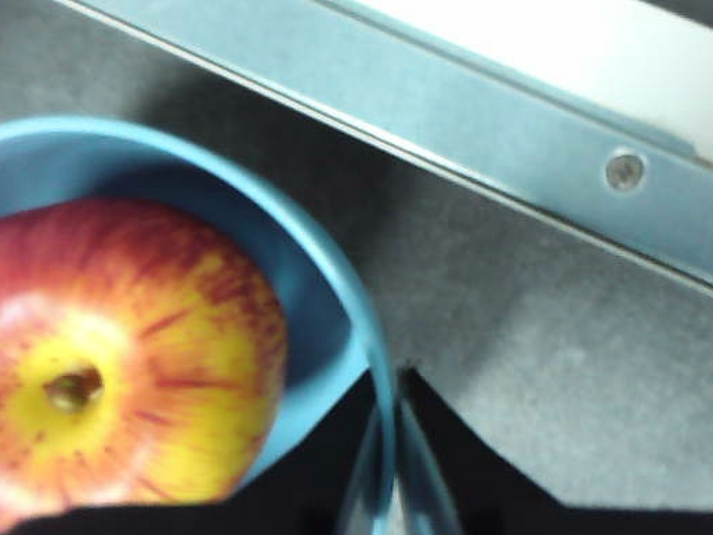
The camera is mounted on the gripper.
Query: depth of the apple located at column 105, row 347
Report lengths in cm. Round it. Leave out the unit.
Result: 12
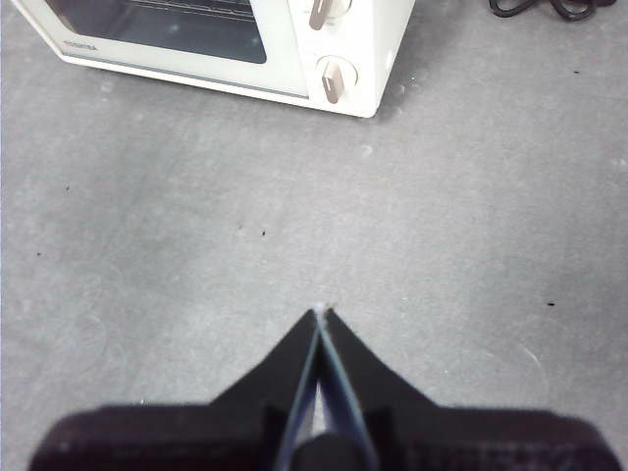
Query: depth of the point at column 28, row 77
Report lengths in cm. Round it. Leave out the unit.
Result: 53
